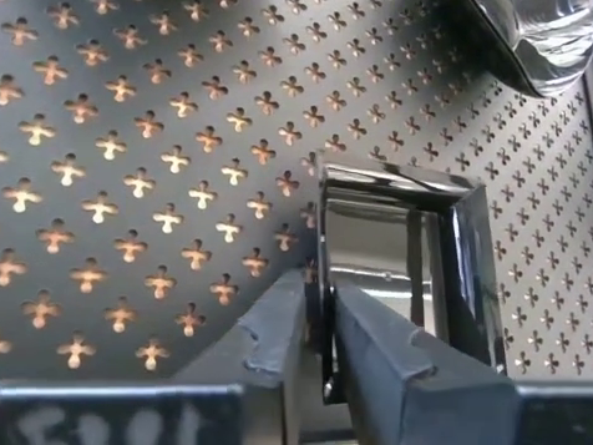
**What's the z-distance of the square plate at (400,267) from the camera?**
~12.6 cm.

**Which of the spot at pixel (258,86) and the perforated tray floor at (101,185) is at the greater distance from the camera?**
The spot at pixel (258,86).

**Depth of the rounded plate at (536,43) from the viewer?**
~15.4 cm.

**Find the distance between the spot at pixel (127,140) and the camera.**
~9.9 cm.

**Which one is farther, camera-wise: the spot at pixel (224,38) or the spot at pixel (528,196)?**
The spot at pixel (528,196).

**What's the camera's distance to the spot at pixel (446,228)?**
~13.5 cm.

